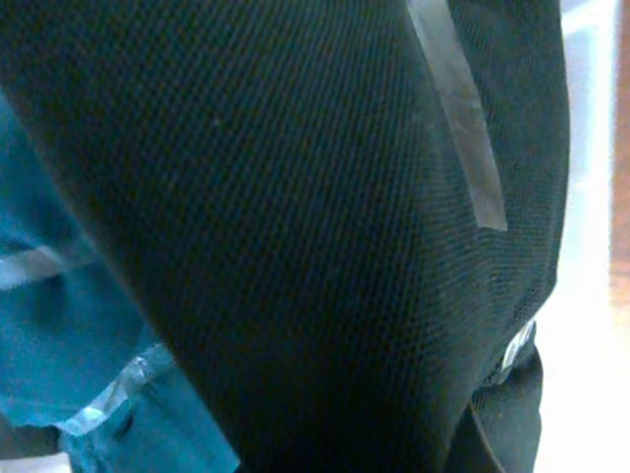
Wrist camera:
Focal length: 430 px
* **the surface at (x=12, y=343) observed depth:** 0.176 m
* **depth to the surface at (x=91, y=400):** 0.186 m
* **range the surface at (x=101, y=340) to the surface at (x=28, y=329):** 0.027 m
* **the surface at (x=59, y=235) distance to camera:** 0.178 m
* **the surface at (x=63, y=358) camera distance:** 0.182 m
